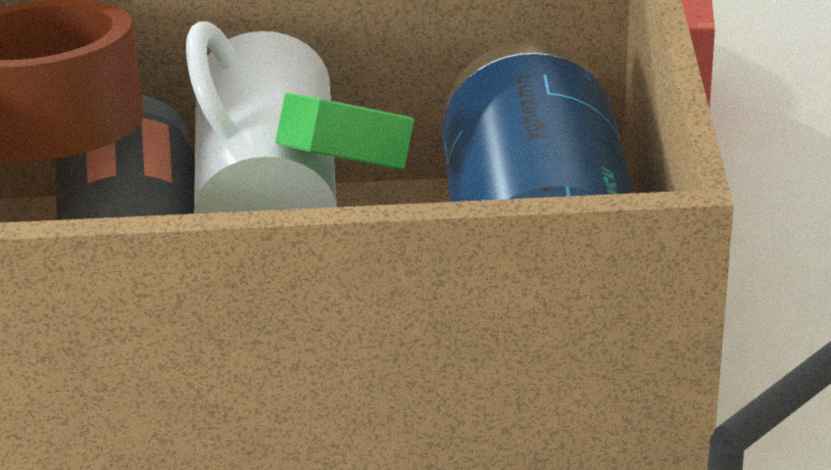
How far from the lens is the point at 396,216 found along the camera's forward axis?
109.7 cm

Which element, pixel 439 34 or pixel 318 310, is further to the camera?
pixel 439 34

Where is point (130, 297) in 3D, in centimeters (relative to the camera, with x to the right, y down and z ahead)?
(-12.3, 2.7, 111.2)

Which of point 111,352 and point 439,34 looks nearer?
point 111,352

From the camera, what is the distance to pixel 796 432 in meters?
1.24

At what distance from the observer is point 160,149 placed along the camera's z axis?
4.171 feet

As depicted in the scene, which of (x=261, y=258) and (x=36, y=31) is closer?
(x=261, y=258)

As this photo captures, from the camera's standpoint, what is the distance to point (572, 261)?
3.655 feet

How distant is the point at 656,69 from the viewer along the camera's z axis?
1240 millimetres

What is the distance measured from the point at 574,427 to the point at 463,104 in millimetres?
182

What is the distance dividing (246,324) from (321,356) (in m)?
0.04

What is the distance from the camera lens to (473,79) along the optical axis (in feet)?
4.16

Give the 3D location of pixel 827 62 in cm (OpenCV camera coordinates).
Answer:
(23.8, -10.0, 148.2)

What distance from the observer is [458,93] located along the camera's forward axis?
127.2cm

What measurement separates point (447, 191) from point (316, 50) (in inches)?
4.36

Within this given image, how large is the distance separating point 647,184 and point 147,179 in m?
0.25

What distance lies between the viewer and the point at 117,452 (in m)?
1.17
